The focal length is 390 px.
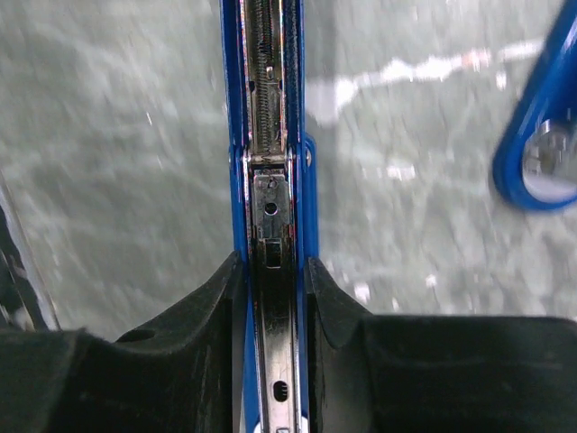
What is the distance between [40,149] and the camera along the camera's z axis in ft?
0.50

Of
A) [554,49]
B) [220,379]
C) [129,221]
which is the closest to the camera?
[220,379]

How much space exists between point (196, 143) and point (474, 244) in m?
0.12

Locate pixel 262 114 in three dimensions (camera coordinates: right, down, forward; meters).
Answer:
(-0.008, -0.032, 0.123)

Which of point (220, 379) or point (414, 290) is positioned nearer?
point (220, 379)

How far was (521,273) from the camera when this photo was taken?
161 mm

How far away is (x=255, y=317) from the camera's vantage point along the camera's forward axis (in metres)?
0.14

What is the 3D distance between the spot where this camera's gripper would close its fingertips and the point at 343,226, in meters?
0.03

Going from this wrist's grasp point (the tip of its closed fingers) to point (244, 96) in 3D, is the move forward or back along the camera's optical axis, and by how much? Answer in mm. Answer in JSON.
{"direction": "back", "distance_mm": 27}

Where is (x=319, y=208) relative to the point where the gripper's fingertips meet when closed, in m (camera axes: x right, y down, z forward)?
(0.016, -0.021, 0.005)

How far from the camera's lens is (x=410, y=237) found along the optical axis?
0.16 m

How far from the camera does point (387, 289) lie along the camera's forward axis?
16.4cm

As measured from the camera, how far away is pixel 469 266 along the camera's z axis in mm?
160

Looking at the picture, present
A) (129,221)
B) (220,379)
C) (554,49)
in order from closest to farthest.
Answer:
(220,379), (554,49), (129,221)

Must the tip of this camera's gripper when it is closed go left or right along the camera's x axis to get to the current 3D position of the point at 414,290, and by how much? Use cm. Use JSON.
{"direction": "right", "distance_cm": 5.7}

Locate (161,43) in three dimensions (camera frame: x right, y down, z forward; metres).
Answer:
(-0.045, -0.062, 0.139)

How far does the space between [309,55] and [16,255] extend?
0.474 ft

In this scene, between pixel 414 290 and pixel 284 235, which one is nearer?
pixel 284 235

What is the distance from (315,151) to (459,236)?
2.70 inches

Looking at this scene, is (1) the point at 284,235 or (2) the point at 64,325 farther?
(2) the point at 64,325

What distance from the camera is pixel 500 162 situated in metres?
0.14

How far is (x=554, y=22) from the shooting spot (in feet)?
0.44

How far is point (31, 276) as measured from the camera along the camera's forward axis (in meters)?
0.17

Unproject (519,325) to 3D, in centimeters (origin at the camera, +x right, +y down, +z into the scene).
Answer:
(2.0, 0.9, 3.3)

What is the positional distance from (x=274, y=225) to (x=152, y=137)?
60 mm

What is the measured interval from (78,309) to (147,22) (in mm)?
122

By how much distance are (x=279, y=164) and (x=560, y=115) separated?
0.10 metres
